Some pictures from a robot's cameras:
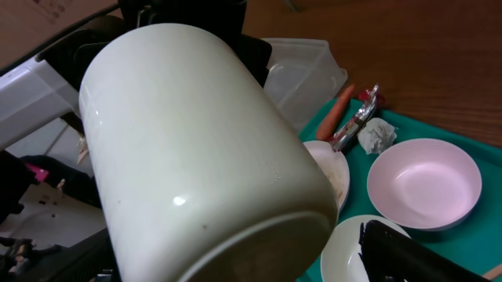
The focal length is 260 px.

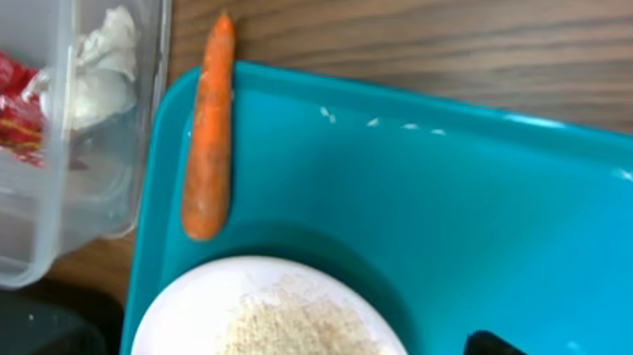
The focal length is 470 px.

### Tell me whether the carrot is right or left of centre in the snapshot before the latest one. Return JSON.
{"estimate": "right"}

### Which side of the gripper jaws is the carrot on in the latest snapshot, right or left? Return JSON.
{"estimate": "left"}

